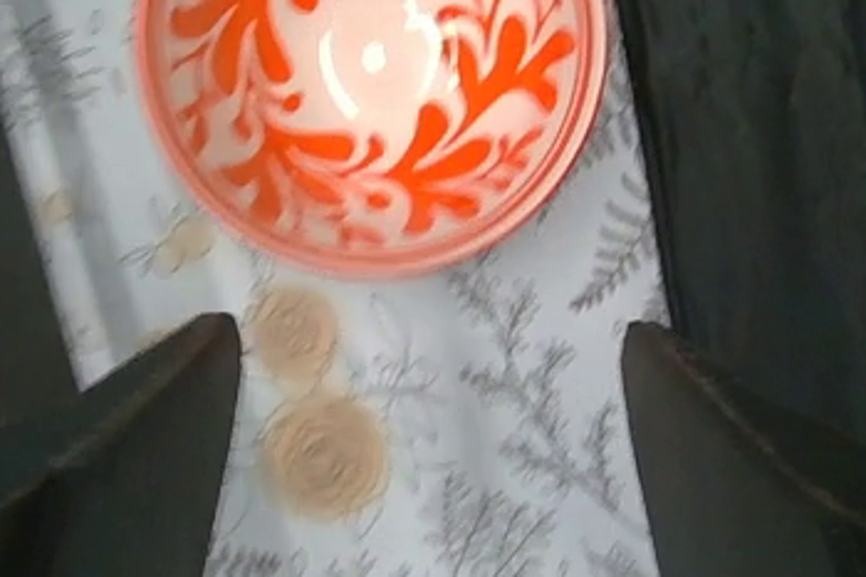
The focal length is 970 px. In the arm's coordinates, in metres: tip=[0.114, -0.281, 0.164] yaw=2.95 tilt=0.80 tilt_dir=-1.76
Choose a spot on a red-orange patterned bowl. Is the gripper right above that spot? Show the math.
Red-orange patterned bowl: pixel (372, 13)
Going straight down, the gripper lands at: (435, 269)
Error right in the picture ≈ -0.018 m
Error up in the picture ≈ 0.068 m
Picture right, in the arm's axes = (cos(yaw), sin(yaw)) = (cos(2.95), sin(2.95)) = (-0.982, 0.190)
Picture up, in the arm's axes = (-sin(yaw), cos(yaw)) = (-0.190, -0.982)
Move = error right * picture right + error up * picture up = -0.018 * (-0.982, 0.190) + 0.068 * (-0.190, -0.982) = (0.005, -0.070) m
Target = tip + move = (0.114, -0.281) + (0.005, -0.070) = (0.119, -0.351) m
Length of the move = sqrt(0.005^2 + (-0.070)^2) = 0.070 m
Lined up (within 0.02 m)? 0.070 >= 0.02, so no
